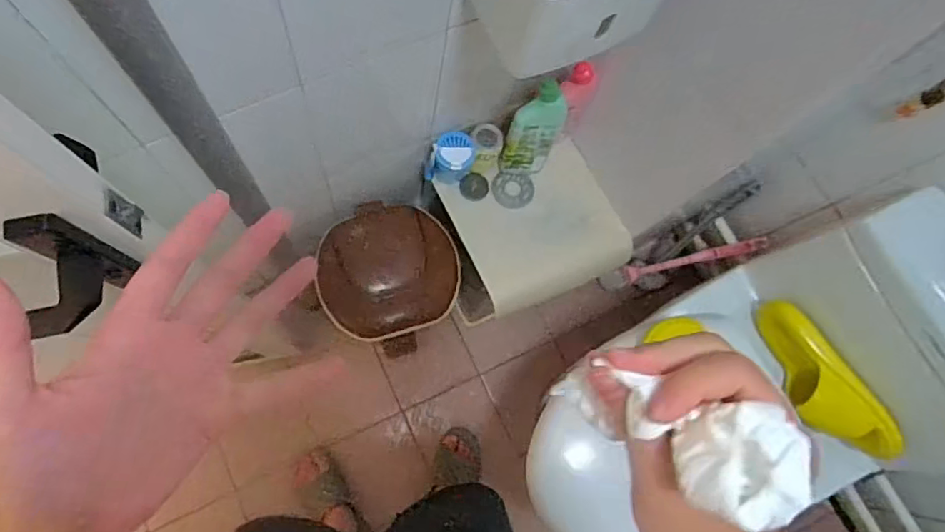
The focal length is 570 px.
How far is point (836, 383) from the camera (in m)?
0.88
